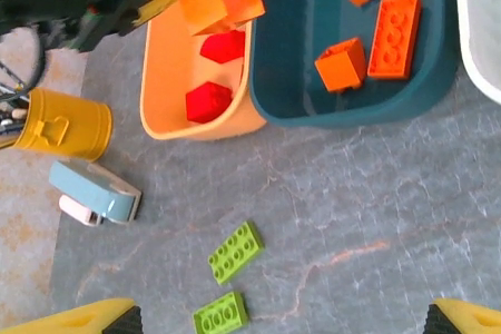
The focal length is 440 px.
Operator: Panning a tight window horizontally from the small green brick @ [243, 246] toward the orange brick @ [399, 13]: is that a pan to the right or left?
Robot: right
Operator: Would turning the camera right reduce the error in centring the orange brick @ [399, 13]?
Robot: yes
